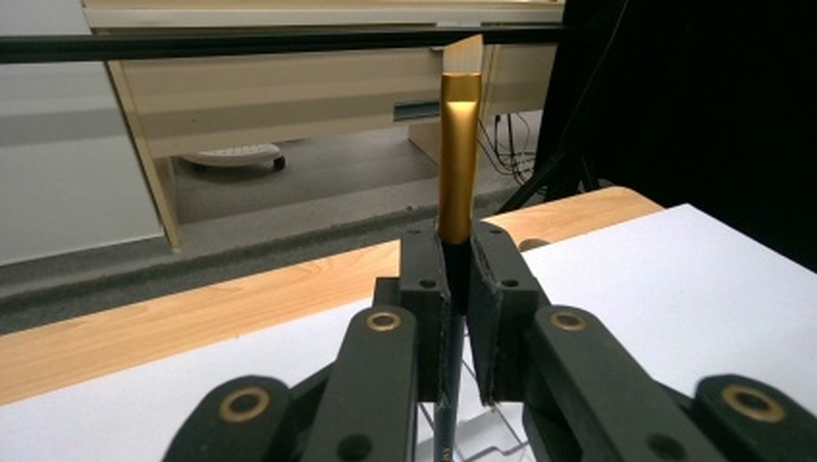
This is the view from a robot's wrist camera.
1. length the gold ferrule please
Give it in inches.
It's about 1.5 inches long.
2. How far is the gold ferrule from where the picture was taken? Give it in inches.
Estimated at 3.5 inches.
